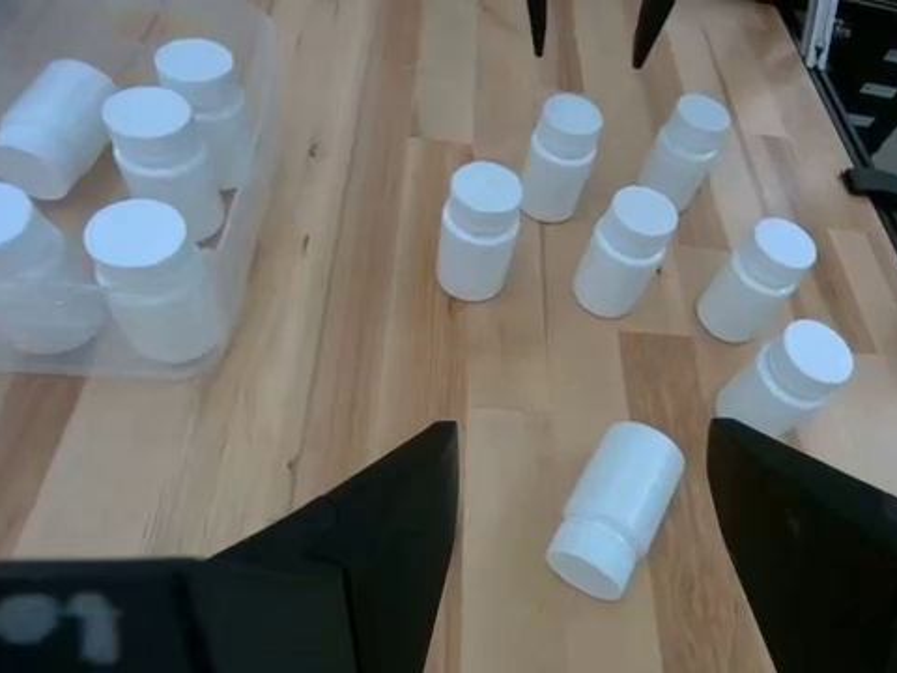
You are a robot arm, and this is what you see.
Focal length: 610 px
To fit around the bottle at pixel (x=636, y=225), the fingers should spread 4 centimetres.
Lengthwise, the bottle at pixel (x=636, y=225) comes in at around 8 centimetres.
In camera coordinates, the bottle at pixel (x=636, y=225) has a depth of 30 centimetres.
